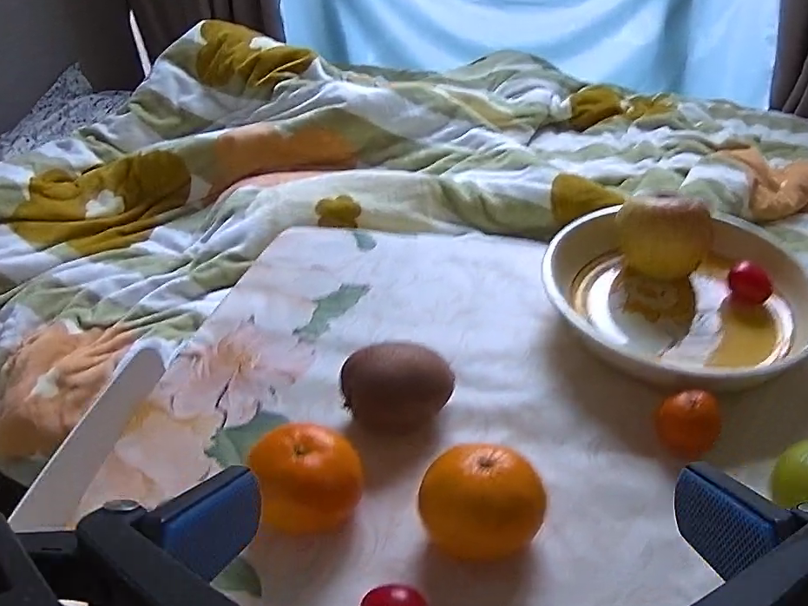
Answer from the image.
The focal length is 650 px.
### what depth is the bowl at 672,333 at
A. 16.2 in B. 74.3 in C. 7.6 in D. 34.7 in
A.

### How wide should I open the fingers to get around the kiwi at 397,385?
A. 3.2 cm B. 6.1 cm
B.

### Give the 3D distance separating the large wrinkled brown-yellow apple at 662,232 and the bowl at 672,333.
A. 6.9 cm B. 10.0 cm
A.

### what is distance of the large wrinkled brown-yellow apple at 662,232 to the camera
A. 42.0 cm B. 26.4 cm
A.

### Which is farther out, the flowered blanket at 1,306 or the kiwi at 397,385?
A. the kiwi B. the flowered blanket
B.

